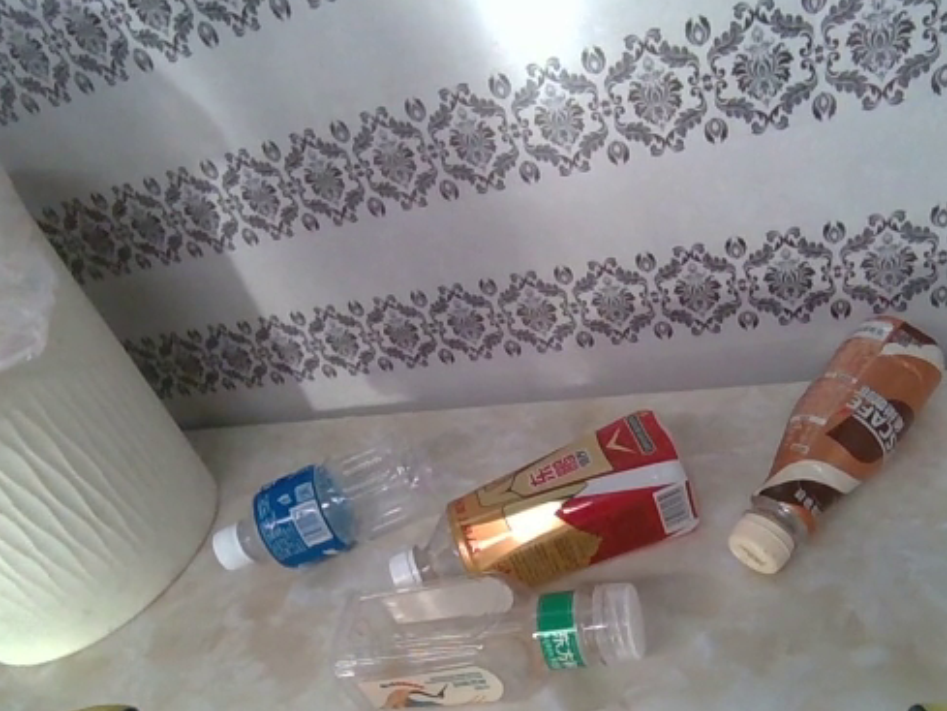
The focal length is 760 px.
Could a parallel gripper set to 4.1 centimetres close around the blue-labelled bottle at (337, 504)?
nope

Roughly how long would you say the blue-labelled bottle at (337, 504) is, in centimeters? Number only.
16.0

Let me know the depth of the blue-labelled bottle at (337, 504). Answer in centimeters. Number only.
52.5

